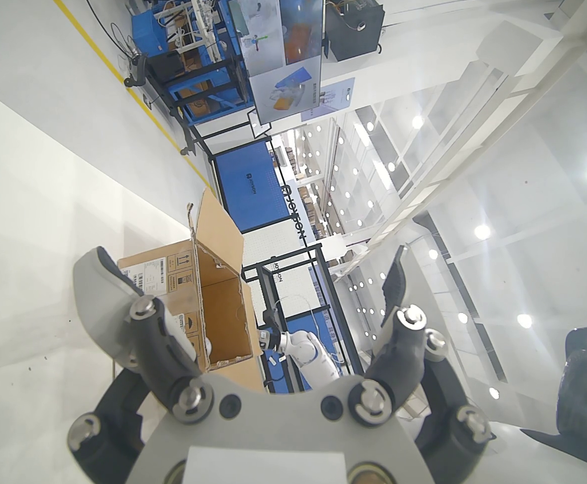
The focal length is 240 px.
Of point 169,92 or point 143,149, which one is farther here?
point 169,92

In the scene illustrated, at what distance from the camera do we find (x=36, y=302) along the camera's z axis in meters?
0.272

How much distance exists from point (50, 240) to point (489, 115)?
6768 millimetres

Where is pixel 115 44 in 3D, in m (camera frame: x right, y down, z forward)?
(-1.570, -1.756, 1.879)

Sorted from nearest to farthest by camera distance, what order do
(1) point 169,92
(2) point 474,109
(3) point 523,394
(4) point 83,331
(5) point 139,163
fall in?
(4) point 83,331 < (5) point 139,163 < (1) point 169,92 < (2) point 474,109 < (3) point 523,394

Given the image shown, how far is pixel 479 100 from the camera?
4.933 metres

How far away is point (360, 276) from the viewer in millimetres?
7536

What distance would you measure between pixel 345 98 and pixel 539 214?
4.925 m

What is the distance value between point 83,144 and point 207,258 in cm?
135.3

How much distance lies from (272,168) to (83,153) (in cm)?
293.9

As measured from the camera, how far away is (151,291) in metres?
0.414

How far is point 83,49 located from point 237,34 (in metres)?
1.229

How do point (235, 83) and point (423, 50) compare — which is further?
point (423, 50)

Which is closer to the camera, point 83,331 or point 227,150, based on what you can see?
point 83,331

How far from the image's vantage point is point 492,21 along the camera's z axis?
136.93 inches

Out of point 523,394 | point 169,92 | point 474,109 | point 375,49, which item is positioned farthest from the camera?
point 523,394

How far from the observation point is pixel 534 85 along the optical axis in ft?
14.513

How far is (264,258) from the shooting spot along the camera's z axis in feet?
11.768

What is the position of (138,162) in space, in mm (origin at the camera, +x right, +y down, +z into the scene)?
(-1220, -627, 1782)

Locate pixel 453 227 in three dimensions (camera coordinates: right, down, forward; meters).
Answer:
(4.808, -0.435, 7.246)

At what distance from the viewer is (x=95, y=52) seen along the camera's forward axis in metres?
1.565

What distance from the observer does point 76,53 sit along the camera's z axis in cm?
134.6

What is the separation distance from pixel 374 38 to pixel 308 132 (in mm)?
2613
